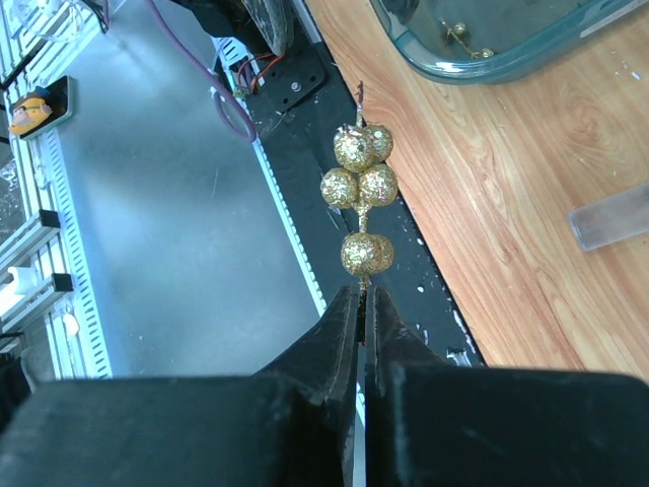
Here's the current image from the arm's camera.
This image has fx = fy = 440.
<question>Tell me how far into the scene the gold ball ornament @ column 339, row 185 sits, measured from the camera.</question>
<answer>144mm.</answer>
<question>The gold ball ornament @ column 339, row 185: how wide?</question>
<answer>13mm.</answer>
